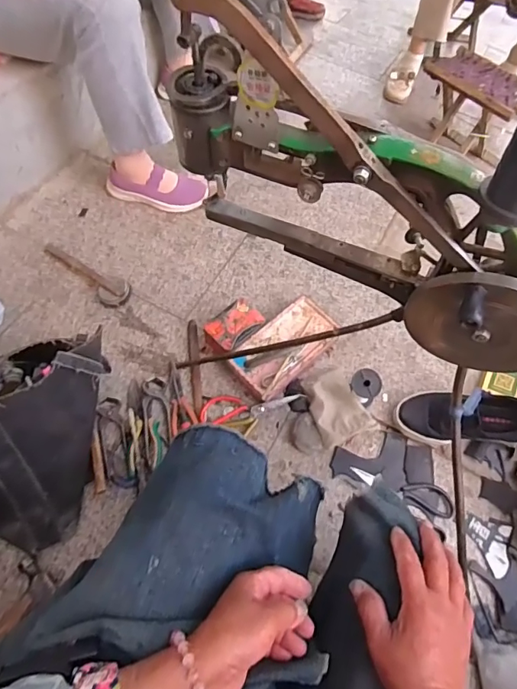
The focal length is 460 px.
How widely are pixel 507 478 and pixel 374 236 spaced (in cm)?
63.3

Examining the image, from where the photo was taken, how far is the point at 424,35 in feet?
4.582

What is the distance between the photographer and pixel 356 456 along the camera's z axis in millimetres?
930

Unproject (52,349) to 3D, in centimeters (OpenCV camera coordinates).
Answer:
(-32.6, 0.0, 78.5)

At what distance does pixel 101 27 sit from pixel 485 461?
1.113 meters

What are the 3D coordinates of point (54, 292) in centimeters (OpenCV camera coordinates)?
(-46.8, -13.1, 112.3)

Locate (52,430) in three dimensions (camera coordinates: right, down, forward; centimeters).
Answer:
(-32.4, 13.0, 79.6)

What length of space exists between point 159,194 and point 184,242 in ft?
0.483

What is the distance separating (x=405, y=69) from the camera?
59.50 inches

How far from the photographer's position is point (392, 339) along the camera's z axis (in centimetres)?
104.1

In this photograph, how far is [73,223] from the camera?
1223 mm

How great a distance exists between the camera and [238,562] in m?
0.482

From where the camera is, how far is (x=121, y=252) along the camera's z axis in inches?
46.11

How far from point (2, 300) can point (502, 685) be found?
1.195 m

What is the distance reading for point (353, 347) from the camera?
1032 mm

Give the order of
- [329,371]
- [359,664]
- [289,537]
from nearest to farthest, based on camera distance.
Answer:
[359,664], [289,537], [329,371]

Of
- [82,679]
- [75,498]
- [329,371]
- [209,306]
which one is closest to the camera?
[82,679]

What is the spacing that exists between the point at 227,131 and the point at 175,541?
395 mm

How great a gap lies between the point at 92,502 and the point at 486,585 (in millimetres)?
706

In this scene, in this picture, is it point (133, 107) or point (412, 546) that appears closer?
point (412, 546)

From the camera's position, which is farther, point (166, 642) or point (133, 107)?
point (133, 107)

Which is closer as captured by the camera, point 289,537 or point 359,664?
point 359,664

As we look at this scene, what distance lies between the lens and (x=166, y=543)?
46.0cm
